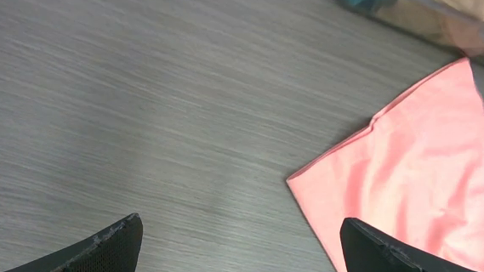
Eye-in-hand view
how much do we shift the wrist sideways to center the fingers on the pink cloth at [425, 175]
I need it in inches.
8.9 inches to the right
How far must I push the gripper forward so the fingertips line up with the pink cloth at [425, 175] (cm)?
19.1 centimetres
